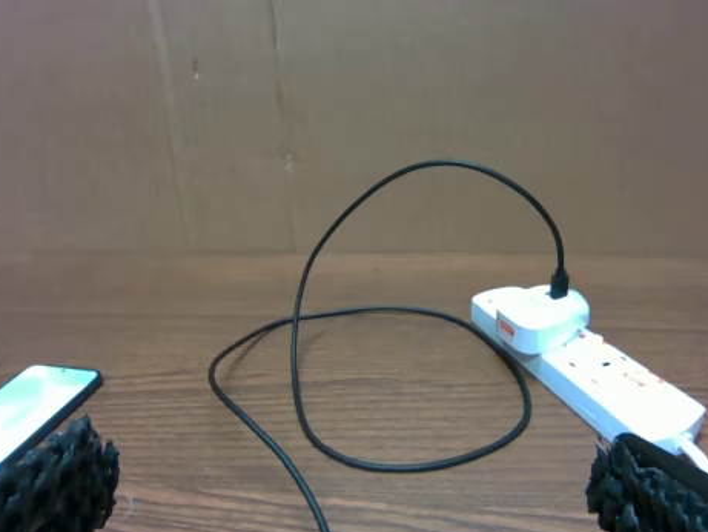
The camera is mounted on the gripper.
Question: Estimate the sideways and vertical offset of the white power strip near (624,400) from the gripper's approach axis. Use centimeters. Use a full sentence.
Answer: Aligning the claw with the white power strip near (624,400) in the end effector's frame takes 17 centimeters to the right and 14 centimeters down.

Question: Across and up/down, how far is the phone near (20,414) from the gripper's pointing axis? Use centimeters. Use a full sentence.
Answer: The sideways and vertical offset from the gripper's axis to the phone near (20,414) is 26 centimeters to the left and 18 centimeters down.

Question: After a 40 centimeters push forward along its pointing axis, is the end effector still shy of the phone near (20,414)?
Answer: No

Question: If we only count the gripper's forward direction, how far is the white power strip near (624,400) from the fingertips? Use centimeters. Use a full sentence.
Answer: The axial distance from the jaws to the white power strip near (624,400) is 20 centimeters.

